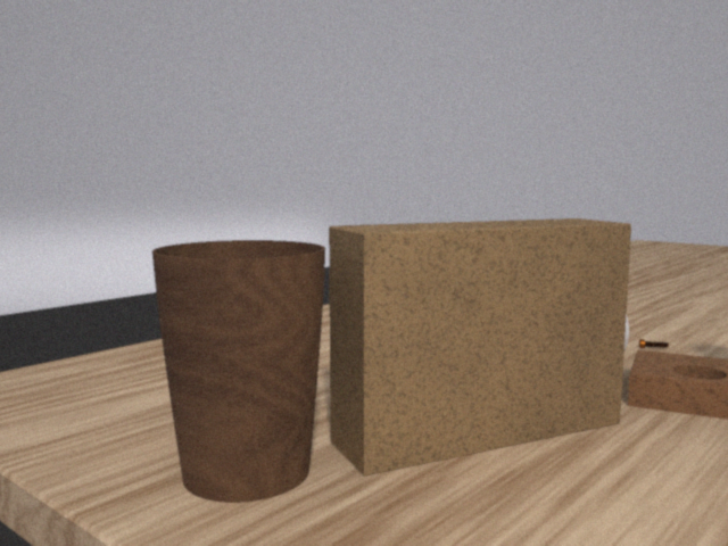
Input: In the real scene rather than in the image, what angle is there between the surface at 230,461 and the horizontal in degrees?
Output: 84
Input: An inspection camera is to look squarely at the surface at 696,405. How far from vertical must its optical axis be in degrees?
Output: 90
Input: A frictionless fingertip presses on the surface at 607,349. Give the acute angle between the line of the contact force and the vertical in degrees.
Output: 90
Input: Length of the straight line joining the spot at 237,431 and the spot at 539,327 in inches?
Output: 6.4
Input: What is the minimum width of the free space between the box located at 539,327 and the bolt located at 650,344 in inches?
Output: 6.2
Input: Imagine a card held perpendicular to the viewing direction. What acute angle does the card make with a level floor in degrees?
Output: 81
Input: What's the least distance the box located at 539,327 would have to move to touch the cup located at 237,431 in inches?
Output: 0.4
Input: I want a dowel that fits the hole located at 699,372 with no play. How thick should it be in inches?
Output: 1.2
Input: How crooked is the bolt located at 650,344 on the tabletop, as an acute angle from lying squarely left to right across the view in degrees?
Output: 12
